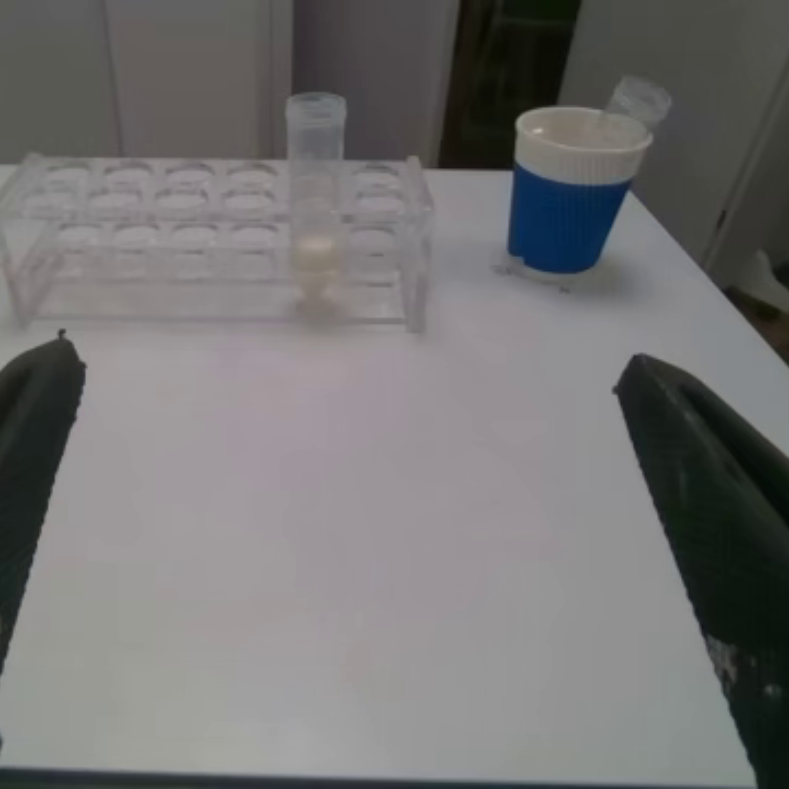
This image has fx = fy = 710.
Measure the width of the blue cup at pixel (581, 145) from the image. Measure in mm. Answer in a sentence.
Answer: A grasp on the blue cup at pixel (581, 145) requires a jaw opening of about 63 mm.
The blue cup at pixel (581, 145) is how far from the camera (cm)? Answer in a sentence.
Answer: The camera is separated from the blue cup at pixel (581, 145) by 43.4 cm.
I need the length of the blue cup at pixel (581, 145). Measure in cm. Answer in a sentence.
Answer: The physical length of the blue cup at pixel (581, 145) comes to roughly 10.5 cm.
